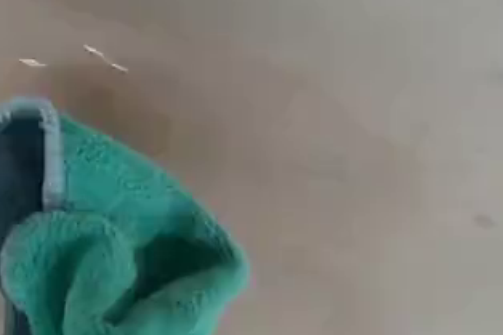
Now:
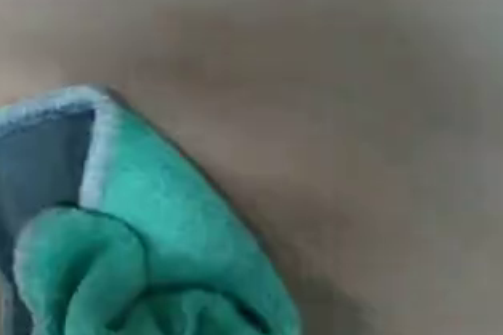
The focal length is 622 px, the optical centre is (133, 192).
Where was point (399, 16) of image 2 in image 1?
out of view
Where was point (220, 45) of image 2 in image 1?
out of view
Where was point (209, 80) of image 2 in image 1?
[137, 11]
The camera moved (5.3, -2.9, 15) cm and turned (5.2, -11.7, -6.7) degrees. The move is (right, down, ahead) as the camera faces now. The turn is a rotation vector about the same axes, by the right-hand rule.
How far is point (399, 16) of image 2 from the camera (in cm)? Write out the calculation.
In image 1: out of view, so can't triangulate
Depth ~ 12.7 cm
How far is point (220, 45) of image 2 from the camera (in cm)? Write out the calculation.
In image 1: out of view, so can't triangulate
Depth ~ 13.8 cm
